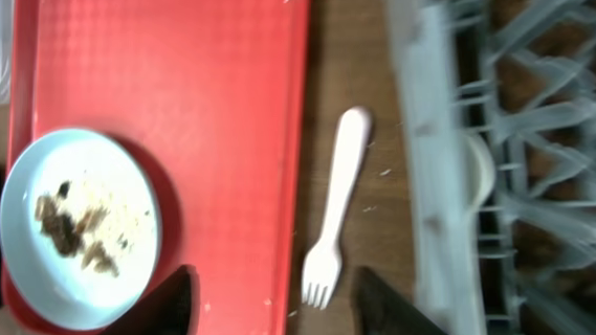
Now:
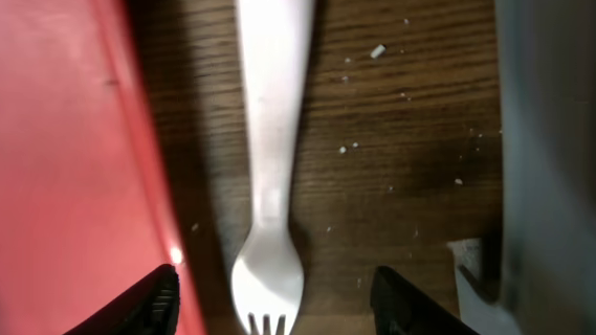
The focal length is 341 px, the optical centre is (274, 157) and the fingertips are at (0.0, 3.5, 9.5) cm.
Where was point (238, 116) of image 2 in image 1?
[324, 188]
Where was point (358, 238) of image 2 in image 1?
[369, 255]
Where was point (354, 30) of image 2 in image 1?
[377, 163]
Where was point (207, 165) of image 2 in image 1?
[308, 206]
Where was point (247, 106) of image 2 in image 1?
[329, 184]
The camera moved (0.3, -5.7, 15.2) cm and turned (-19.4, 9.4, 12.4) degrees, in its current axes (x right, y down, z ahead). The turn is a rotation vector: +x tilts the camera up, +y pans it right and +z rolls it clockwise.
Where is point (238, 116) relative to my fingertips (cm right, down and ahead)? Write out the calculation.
Match in image 1: (324, 188)
Lens distortion: small
Without the rotation = (324, 188) rotated by (19.4, -9.4, -12.4) degrees = (261, 66)
Shift in y = 66 - 116 = -50 px
Pixels from centre = 66 - 157 = -91 px
Depth = (focal length · move down - pixels from centre · move ahead) / shift = (341 · (-5.7) - (-91) · 15.2) / (-50) = (-1943.7 - (-1383.2)) / (-50) = -560.5 / (-50) = 11.2 cm
Right of the camera = (x - centre x) · depth / focal length = (238 - 274) · 11.2 / 341 = -1.2 cm
Down from the camera = (y - centre y) · depth / focal length = (116 - 157) · 11.2 / 341 = -1.3 cm
From the fingertips = (right, down, depth) - fingertips = (-1.2, -1.3, 11.2) - (0.0, 3.5, 9.5) = (-1.2, -4.8, 1.7) cm
Would the fingertips close on that exact spot? no
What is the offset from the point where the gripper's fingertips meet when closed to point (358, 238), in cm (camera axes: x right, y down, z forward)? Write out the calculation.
Match in image 1: (369, 255)
Lens distortion: small
Without the rotation = (369, 255) rotated by (19.4, -9.4, -12.4) degrees = (314, 121)
Shift in y = 121 - 238 = -117 px
Pixels from centre = 121 - 157 = -36 px
Depth = (focal length · move down - pixels from centre · move ahead) / shift = (341 · (-5.7) - (-36) · 15.2) / (-117) = (-1943.7 - (-547.2)) / (-117) = -1396.5 / (-117) = 11.9 cm
Right of the camera = (x - centre x) · depth / focal length = (358 - 274) · 11.9 / 341 = 2.9 cm
Down from the camera = (y - centre y) · depth / focal length = (238 - 157) · 11.9 / 341 = 2.8 cm
From the fingertips = (right, down, depth) - fingertips = (2.9, 2.8, 11.9) - (0.0, 3.5, 9.5) = (2.9, -0.7, 2.4) cm
Would the fingertips close on that exact spot? no
